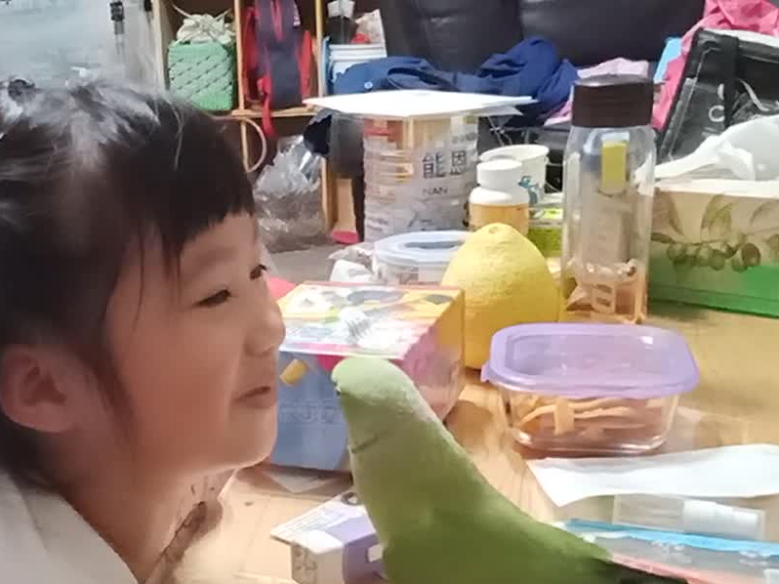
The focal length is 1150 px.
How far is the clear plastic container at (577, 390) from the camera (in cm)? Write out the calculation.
Opposite edges: (482, 377), (699, 377)
Actual size: about 14.1 cm
Apparent size = 699 - 482 = 217 px
Depth = focal length * actual size / apparent size = 1150 * 14.1 / 217 = 74.7 cm
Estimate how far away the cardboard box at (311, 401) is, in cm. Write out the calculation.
Opposite edges: (278, 373), (464, 373)
Actual size: about 12.1 cm
Apparent size = 464 - 278 = 186 px
Depth = focal length * actual size / apparent size = 1150 * 12.1 / 186 = 74.8 cm
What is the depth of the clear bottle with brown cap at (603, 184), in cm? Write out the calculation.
Opposite edges: (614, 75), (604, 321)
Actual size: about 20.9 cm
Apparent size = sqrt((614 - 604)^2 + (321 - 75)^2) = 246 px
Depth = focal length * actual size / apparent size = 1150 * 20.9 / 246 = 97.7 cm
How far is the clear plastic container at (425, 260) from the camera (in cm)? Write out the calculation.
Opposite edges: (371, 248), (463, 244)
Actual size: about 7.9 cm
Apparent size = sqrt((463 - 371)^2 + (248 - 244)^2) = 92 px
Depth = focal length * actual size / apparent size = 1150 * 7.9 / 92 = 98.8 cm
